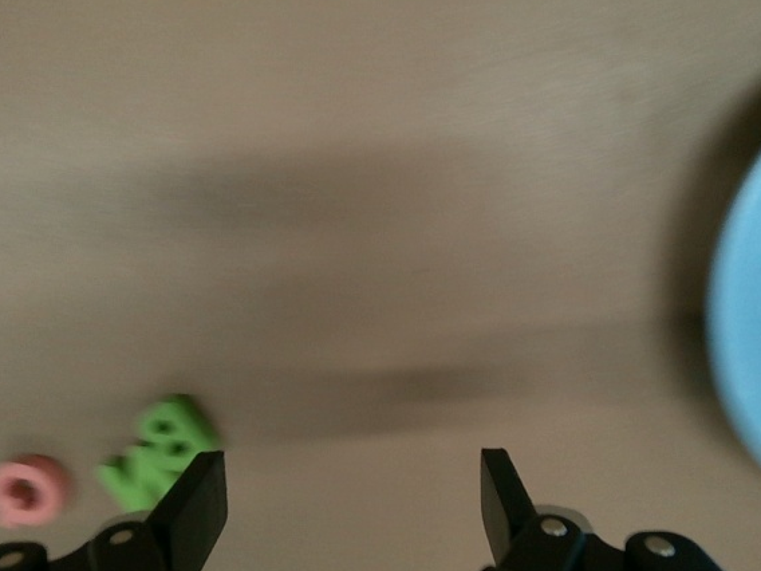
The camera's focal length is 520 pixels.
How far forward, along the gripper's axis, is the blue plate at (760, 304) from the tips of the jaws? No need to be exact. 28 mm.
How far should the hand move laterally to line up with the blue plate at (760, 304)? No need to be exact. Right: 148 mm.
As viewed from the wrist camera, by how much is the blue plate at (760, 304) above or below the gripper's line? No need to be exact. Up: 46 mm.
